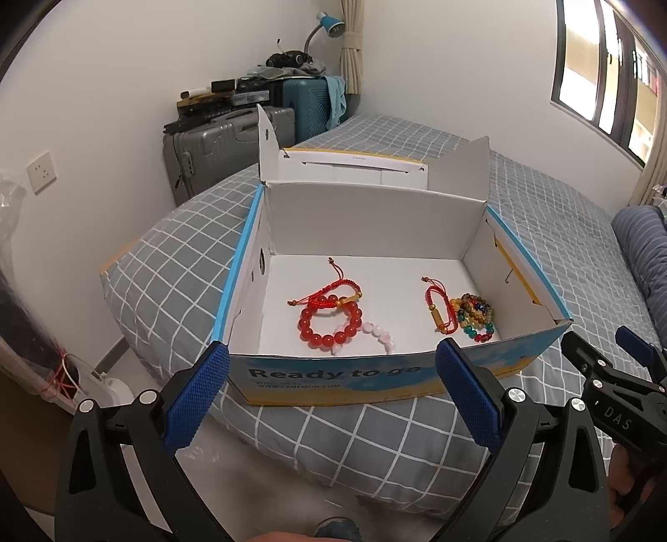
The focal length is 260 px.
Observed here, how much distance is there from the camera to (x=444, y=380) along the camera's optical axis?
3.84 inches

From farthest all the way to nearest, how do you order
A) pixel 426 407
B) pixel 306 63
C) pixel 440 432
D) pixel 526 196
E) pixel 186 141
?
pixel 306 63
pixel 526 196
pixel 186 141
pixel 426 407
pixel 440 432

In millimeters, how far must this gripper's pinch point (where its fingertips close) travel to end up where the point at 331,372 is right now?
45

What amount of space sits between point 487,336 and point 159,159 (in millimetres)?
991

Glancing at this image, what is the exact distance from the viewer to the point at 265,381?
17.5 cm

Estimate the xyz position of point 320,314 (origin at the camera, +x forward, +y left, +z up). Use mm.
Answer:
(306, 13, -48)

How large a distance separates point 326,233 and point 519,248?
265 millimetres

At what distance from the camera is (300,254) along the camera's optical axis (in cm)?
37.8

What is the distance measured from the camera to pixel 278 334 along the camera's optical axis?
282 mm

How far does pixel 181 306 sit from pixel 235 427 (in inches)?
6.69

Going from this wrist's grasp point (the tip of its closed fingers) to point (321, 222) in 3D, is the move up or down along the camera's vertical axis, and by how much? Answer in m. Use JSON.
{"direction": "up", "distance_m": 0.104}

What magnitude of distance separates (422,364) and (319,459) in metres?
0.15

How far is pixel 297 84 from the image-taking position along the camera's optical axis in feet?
2.54

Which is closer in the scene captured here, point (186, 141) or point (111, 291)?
point (111, 291)

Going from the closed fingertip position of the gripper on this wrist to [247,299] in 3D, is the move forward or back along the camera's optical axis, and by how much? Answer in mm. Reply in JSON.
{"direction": "forward", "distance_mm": 94}

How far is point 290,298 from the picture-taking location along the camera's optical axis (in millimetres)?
320

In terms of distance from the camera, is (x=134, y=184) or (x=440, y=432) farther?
(x=134, y=184)

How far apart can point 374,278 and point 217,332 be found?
249 millimetres

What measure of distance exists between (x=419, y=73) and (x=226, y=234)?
118.6cm

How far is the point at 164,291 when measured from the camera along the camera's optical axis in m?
0.31

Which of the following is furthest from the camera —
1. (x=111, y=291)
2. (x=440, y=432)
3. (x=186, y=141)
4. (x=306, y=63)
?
(x=306, y=63)

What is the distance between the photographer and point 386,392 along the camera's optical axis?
0.677 ft

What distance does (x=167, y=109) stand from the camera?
58.7 centimetres

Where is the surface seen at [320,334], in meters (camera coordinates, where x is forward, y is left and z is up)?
(0.285, 0.013, -0.069)

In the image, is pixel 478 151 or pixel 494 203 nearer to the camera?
pixel 478 151

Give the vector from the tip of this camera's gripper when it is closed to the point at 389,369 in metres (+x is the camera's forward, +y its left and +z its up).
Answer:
(0.035, -0.040, -0.031)

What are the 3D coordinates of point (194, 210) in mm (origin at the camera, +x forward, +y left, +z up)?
(441, 267, 125)
